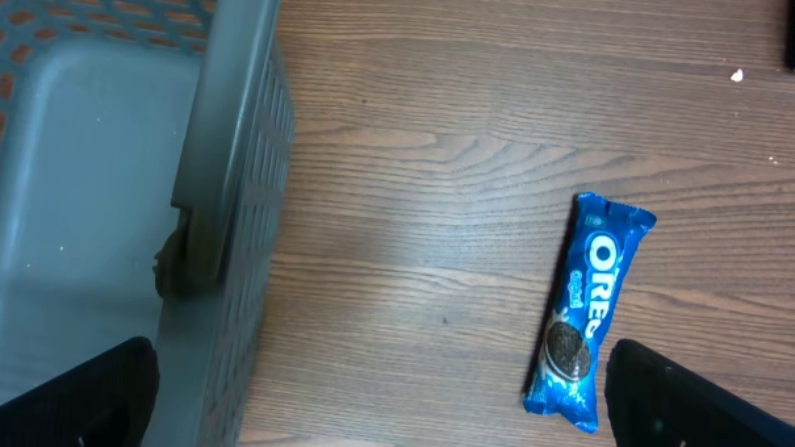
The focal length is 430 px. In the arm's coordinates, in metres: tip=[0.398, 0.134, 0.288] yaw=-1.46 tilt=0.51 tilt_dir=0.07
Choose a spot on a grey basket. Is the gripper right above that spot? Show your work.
Grey basket: at (121, 97)
Where the gripper would land: (369, 264)
Gap right in the picture: about -0.229 m
Gap up in the picture: about 0.150 m
Picture right, in the arm's axes = (cos(yaw), sin(yaw)) = (cos(-1.46), sin(-1.46)) = (0.111, -0.994)
Picture up, in the arm's axes = (-sin(yaw), cos(yaw)) = (0.994, 0.111)
Move = gap right * picture right + gap up * picture up = -0.229 * (0.111, -0.994) + 0.150 * (0.994, 0.111) = (0.124, 0.244) m
New position = tip + move = (0.398, 0.134) + (0.124, 0.244) = (0.522, 0.378) m
Distance to move = sqrt(0.124^2 + 0.244^2) = 0.274 m
Lined up (within 0.02 m)? 0.274 >= 0.02, so no
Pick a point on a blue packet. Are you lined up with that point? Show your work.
Blue packet: at (613, 228)
Where the gripper would land: (369, 264)
Gap right in the picture: about 0.207 m
Gap up in the picture: about 0.034 m
Picture right, in the arm's axes = (cos(yaw), sin(yaw)) = (cos(-1.46), sin(-1.46)) = (0.111, -0.994)
Picture up, in the arm's axes = (-sin(yaw), cos(yaw)) = (0.994, 0.111)
Move = gap right * picture right + gap up * picture up = 0.207 * (0.111, -0.994) + 0.034 * (0.994, 0.111) = (0.057, -0.202) m
New position = tip + move = (0.398, 0.134) + (0.057, -0.202) = (0.455, -0.068) m
Distance to move = sqrt(0.057^2 + (-0.202)^2) = 0.210 m
Lined up (within 0.02 m)? 0.210 >= 0.02, so no
